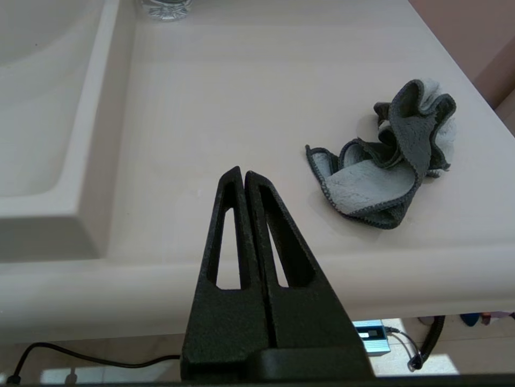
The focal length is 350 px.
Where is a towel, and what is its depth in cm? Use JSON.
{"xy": [392, 156], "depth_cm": 26.5}
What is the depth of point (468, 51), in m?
0.667
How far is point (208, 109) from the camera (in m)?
0.346
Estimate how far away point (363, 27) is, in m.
0.437
